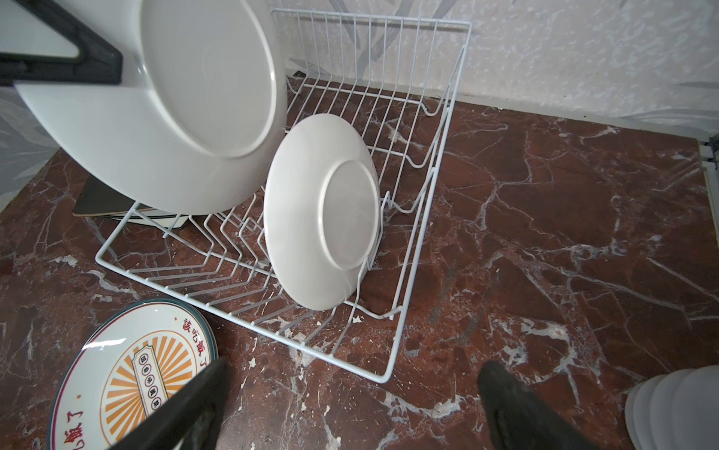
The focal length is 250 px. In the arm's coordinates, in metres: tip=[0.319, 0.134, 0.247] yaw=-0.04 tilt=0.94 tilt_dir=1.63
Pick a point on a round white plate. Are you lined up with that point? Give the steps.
Round white plate: at (175, 109)
Where the gripper would land, going straight down: (373, 365)
Offset right in the picture ≈ -0.106 m
Offset up in the picture ≈ 0.135 m
Picture right, in the arm's axes = (cos(yaw), sin(yaw)) = (cos(-0.04), sin(-0.04)) = (0.999, -0.040)
Picture up, in the arm's axes = (-sin(yaw), cos(yaw)) = (0.040, 0.999)
Move = offset right × picture right + offset up × picture up = -0.106 × (0.999, -0.040) + 0.135 × (0.040, 0.999) = (-0.100, 0.139) m
New position = tip + move = (0.319, 0.134) + (-0.100, 0.139) = (0.219, 0.273) m
Length of the move = √((-0.100)² + 0.139²) = 0.171 m
Lined up (within 0.02 m)? 0.171 ≥ 0.02, so no
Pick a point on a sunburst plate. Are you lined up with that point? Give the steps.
Sunburst plate: at (129, 378)
Where the gripper would land, going straight down: (373, 365)
Offset right in the picture ≈ -0.310 m
Offset up in the picture ≈ -0.013 m
Picture right, in the arm's axes = (cos(yaw), sin(yaw)) = (cos(-0.04), sin(-0.04)) = (0.999, -0.040)
Picture up, in the arm's axes = (-sin(yaw), cos(yaw)) = (0.040, 0.999)
Move = offset right × picture right + offset up × picture up = -0.310 × (0.999, -0.040) + (-0.013) × (0.040, 0.999) = (-0.310, -0.001) m
New position = tip + move = (0.319, 0.134) + (-0.310, -0.001) = (0.009, 0.133) m
Length of the move = √((-0.310)² + (-0.001)²) = 0.310 m
Lined up (within 0.02 m)? 0.310 ≥ 0.02, so no
